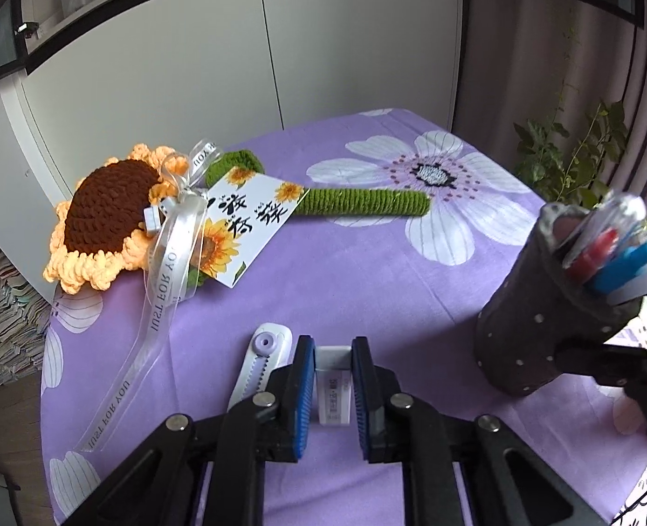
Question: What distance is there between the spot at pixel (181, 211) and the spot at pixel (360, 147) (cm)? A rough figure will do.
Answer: 24

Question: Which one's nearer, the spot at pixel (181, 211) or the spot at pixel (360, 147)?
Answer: spot at pixel (181, 211)

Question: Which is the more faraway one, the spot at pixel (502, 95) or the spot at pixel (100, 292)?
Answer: spot at pixel (502, 95)

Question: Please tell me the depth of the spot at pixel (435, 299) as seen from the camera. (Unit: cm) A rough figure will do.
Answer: 19

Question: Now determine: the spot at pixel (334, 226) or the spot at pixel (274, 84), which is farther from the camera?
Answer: spot at pixel (274, 84)

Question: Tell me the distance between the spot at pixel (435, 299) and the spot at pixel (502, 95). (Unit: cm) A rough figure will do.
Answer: 76

